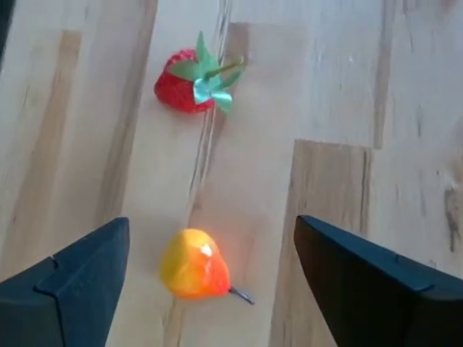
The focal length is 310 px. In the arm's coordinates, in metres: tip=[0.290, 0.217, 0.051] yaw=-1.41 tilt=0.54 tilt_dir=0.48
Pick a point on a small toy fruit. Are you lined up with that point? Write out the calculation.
Small toy fruit: pixel (194, 266)
Where the gripper would land: (229, 224)
Gap right in the picture ≈ -0.014 m
Gap up in the picture ≈ -0.017 m
Picture right, in the arm's axes = (cos(yaw), sin(yaw)) = (cos(-1.41), sin(-1.41)) = (0.160, -0.987)
Picture up, in the arm's axes = (-sin(yaw), cos(yaw)) = (0.987, 0.160)
Move = gap right · picture right + gap up · picture up = -0.014 · (0.160, -0.987) + (-0.017) · (0.987, 0.160) = (-0.019, 0.011) m
Goal = tip + move = (0.290, 0.217) + (-0.019, 0.011) = (0.271, 0.228) m
Distance to move = √((-0.019)² + 0.011²) = 0.022 m
Lined up (within 0.02 m)? 0.022 ≥ 0.02, so no
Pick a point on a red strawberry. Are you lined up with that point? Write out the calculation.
Red strawberry: pixel (173, 87)
Where the gripper would land: (229, 224)
Gap right in the picture ≈ -0.025 m
Gap up in the picture ≈ 0.067 m
Picture right, in the arm's axes = (cos(yaw), sin(yaw)) = (cos(-1.41), sin(-1.41)) = (0.160, -0.987)
Picture up, in the arm's axes = (-sin(yaw), cos(yaw)) = (0.987, 0.160)
Move = gap right · picture right + gap up · picture up = -0.025 · (0.160, -0.987) + 0.067 · (0.987, 0.160) = (0.062, 0.035) m
Goal = tip + move = (0.290, 0.217) + (0.062, 0.035) = (0.352, 0.252) m
Distance to move = √(0.062² + 0.035²) = 0.071 m
Lined up (within 0.02 m)? 0.071 ≥ 0.02, so no
